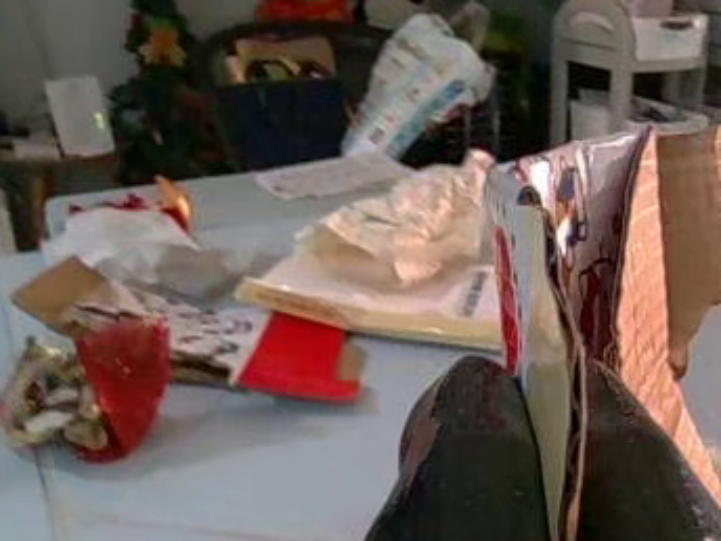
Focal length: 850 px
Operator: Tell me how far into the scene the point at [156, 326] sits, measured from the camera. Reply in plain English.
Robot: About 14.5 in.
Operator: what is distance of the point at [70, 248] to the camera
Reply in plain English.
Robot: Somewhere near 21.6 in.
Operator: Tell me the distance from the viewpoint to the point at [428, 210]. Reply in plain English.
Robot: The camera is 20.3 in from the point at [428, 210].
